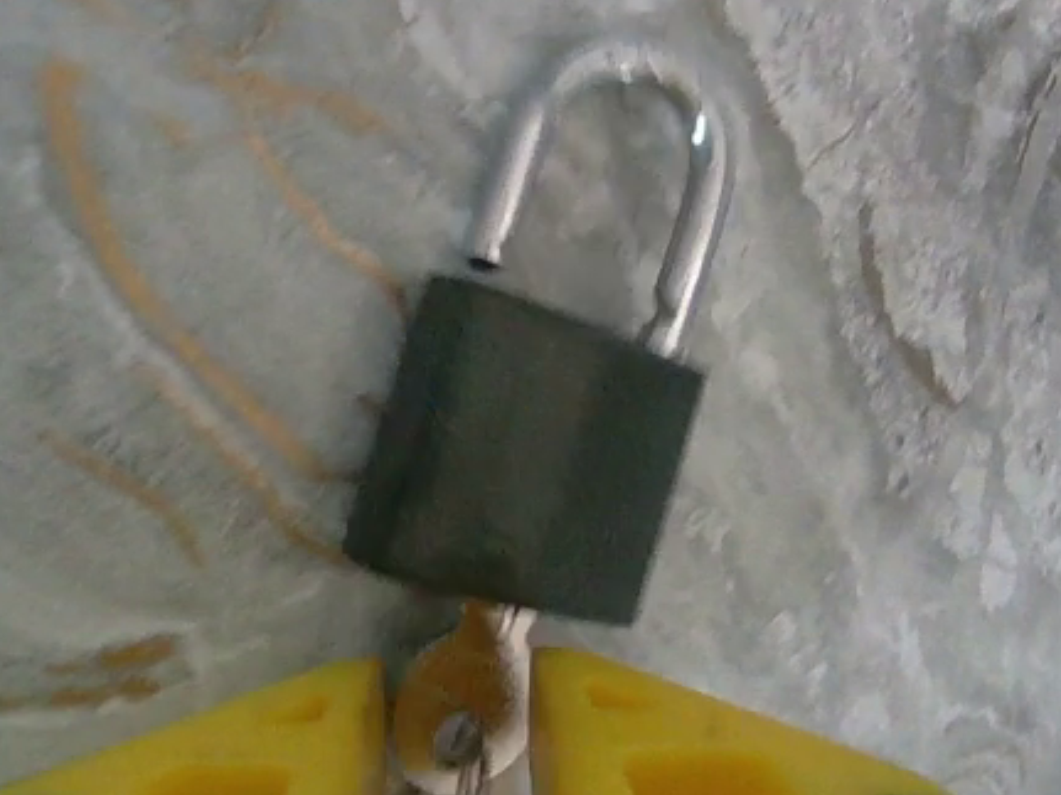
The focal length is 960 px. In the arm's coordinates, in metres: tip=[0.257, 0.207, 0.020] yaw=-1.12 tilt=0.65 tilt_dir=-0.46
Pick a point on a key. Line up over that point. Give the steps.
Key: pixel (468, 678)
Going straight down, the gripper lands at: (454, 698)
Error right in the picture ≈ 0.001 m
Error up in the picture ≈ 0.002 m
Picture right, in the arm's axes = (cos(yaw), sin(yaw)) = (cos(-1.12), sin(-1.12)) = (0.436, -0.900)
Picture up, in the arm's axes = (-sin(yaw), cos(yaw)) = (0.900, 0.436)
Move = error right * picture right + error up * picture up = 0.001 * (0.436, -0.900) + 0.002 * (0.900, 0.436) = (0.002, 0.000) m
New position = tip + move = (0.257, 0.207) + (0.002, 0.000) = (0.259, 0.207) m
Length of the move = sqrt(0.002^2 + 0.000^2) = 0.002 m
Already lined up (within 0.02 m)? 0.002 < 0.02, so yes
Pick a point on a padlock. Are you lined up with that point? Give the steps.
Padlock: pixel (525, 449)
Going straight down, the gripper lands at: (454, 698)
Error right in the picture ≈ 0.004 m
Error up in the picture ≈ 0.025 m
Picture right, in the arm's axes = (cos(yaw), sin(yaw)) = (cos(-1.12), sin(-1.12)) = (0.436, -0.900)
Picture up, in the arm's axes = (-sin(yaw), cos(yaw)) = (0.900, 0.436)
Move = error right * picture right + error up * picture up = 0.004 * (0.436, -0.900) + 0.025 * (0.900, 0.436) = (0.024, 0.007) m
New position = tip + move = (0.257, 0.207) + (0.024, 0.007) = (0.281, 0.214) m
Length of the move = sqrt(0.024^2 + 0.007^2) = 0.025 m
Lined up (within 0.02 m)? 0.025 >= 0.02, so no
